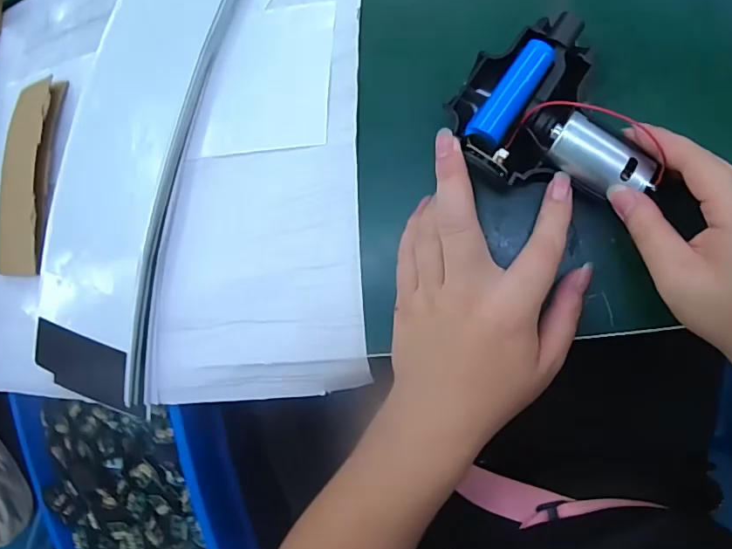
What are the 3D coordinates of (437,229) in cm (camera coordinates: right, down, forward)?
(3.7, -2.4, 27.9)

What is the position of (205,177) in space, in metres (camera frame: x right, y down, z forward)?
(-0.113, -0.065, 0.355)

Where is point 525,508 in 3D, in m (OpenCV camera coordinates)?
(0.113, 0.178, 0.365)

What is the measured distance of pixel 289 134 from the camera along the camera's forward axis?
1.122ft

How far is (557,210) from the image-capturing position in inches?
11.04

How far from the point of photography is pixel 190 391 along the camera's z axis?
1.184 ft

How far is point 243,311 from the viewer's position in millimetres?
345

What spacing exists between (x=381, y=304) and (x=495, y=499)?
0.18m

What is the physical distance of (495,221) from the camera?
1.049 feet

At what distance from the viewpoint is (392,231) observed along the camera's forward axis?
0.33 meters

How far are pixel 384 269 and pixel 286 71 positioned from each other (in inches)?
5.96

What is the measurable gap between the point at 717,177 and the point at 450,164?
0.456 feet

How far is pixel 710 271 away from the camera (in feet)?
0.73

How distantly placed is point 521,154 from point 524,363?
117 millimetres

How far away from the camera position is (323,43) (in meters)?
0.34

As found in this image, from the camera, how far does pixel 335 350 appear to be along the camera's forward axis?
0.34 metres
